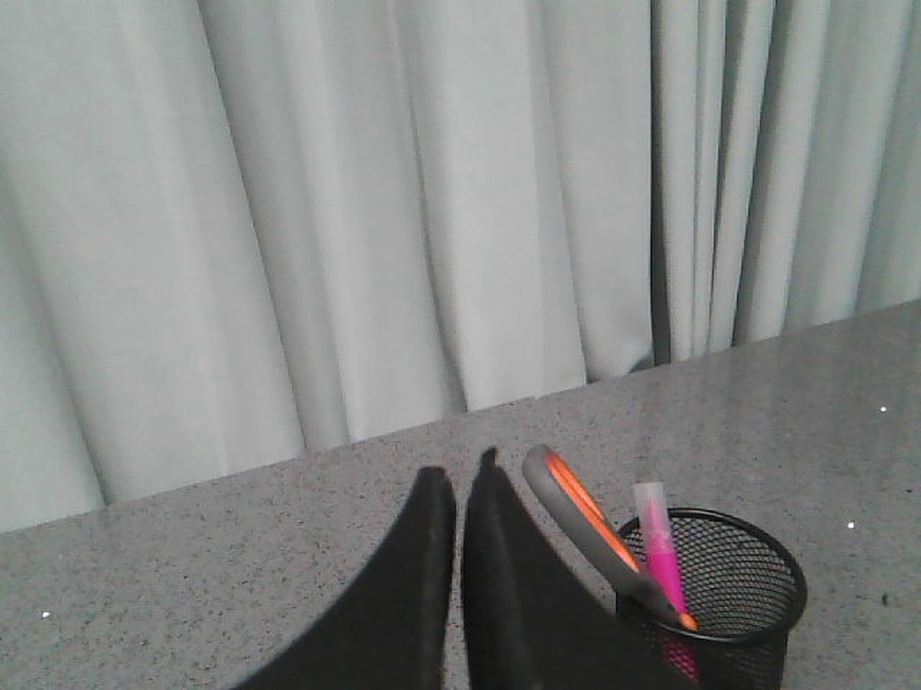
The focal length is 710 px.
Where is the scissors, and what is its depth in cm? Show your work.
Position in the image: (551, 477)
Edge pixels: (528, 453), (667, 622)
Span in the image = √((667 - 528)² + (622 - 453)²) = 219 px
Actual span ≈ 9.7 cm
Distance = focal length × actual span / span in the image = 710 × 9.7 / 219 = 31.4 cm
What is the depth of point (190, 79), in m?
0.452
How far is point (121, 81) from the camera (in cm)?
45.6
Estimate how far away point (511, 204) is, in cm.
59.2
